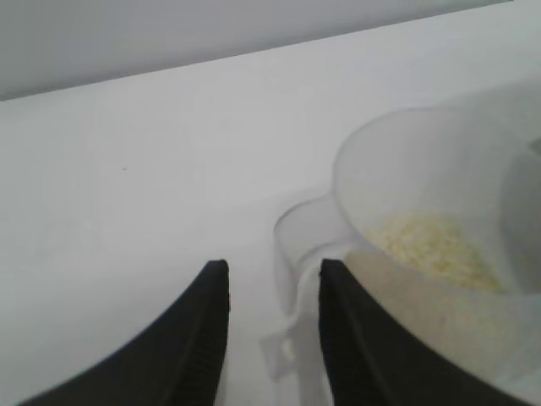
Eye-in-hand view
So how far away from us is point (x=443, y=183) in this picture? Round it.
22 centimetres
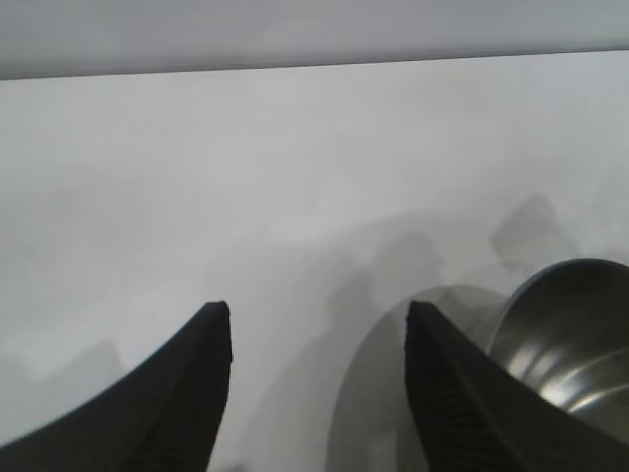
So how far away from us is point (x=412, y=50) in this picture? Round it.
41 centimetres
